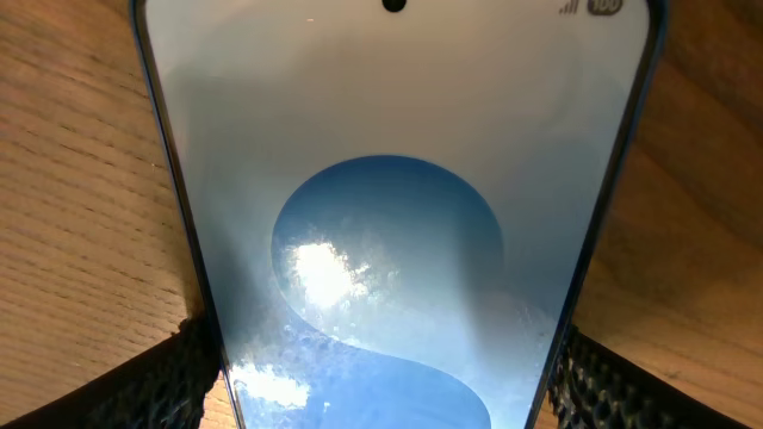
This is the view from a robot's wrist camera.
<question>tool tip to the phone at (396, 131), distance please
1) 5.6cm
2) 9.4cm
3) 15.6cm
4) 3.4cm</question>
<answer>1</answer>
